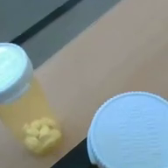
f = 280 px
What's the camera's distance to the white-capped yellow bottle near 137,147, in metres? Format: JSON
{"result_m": 0.071}
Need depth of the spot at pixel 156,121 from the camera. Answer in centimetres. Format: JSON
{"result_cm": 7.4}
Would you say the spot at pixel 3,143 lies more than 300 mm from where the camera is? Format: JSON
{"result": false}
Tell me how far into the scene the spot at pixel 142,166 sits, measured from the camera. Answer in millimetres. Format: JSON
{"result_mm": 69}
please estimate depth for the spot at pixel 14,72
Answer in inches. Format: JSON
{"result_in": 4.2}
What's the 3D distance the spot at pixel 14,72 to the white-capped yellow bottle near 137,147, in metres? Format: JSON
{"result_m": 0.057}
